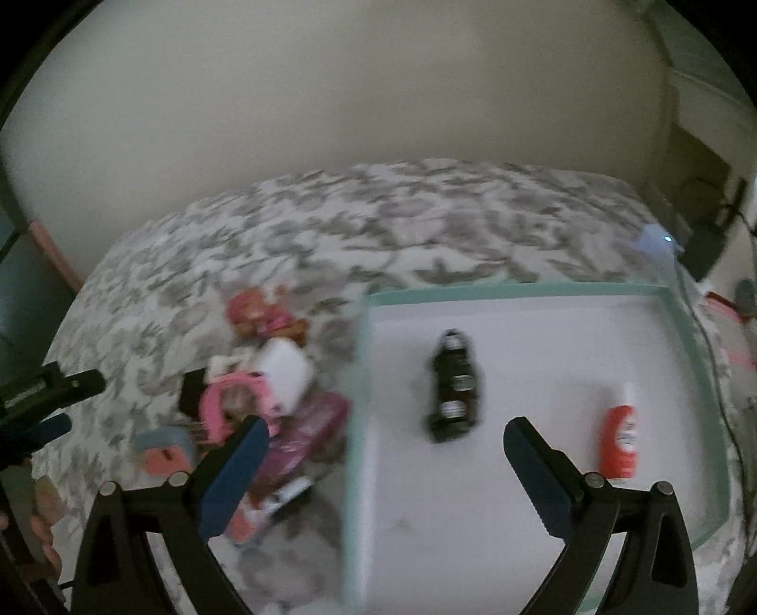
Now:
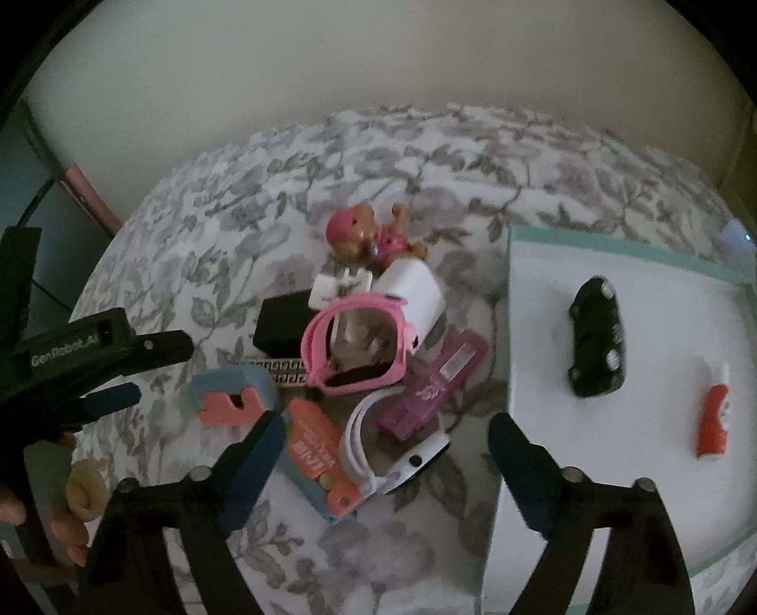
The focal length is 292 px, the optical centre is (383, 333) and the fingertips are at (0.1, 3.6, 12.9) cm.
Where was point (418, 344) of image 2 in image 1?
[282, 408]
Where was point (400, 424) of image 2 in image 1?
[270, 471]
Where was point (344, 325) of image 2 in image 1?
[235, 394]
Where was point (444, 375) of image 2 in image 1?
[307, 431]
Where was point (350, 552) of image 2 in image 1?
[259, 575]
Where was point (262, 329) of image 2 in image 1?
[185, 397]
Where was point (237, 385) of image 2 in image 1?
[165, 442]
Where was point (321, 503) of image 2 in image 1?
[228, 533]
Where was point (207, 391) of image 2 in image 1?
[148, 447]
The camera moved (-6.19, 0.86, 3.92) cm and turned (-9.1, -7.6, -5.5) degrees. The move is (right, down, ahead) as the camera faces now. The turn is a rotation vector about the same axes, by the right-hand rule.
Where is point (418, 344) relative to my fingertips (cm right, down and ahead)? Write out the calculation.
Same point in image 1: (282, 408)
Lens distortion: too large to triangulate
Estimated depth ≈ 14.8 cm
Right of the camera = (x - centre x) · depth / focal length = (418 - 383) · 14.8 / 292 = 1.8 cm
Down from the camera = (y - centre y) · depth / focal length = (344 - 333) · 14.8 / 292 = 0.6 cm
Offset = (right, down, depth) - fingertips = (1.8, 0.6, 14.8) - (0.1, 3.6, 12.9) = (1.7, -3.0, 1.9) cm
Between the fingers? no
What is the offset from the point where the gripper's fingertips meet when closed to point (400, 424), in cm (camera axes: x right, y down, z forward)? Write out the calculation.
Same point in image 1: (270, 471)
Lens distortion: too large to triangulate
Estimated depth ≈ 13.3 cm
Right of the camera ≈ 0.8 cm
Down from the camera ≈ 4.3 cm
Offset = (right, down, depth) - fingertips = (0.8, 4.3, 13.3) - (0.1, 3.6, 12.9) = (0.7, 0.7, 0.4) cm
Between the fingers? yes
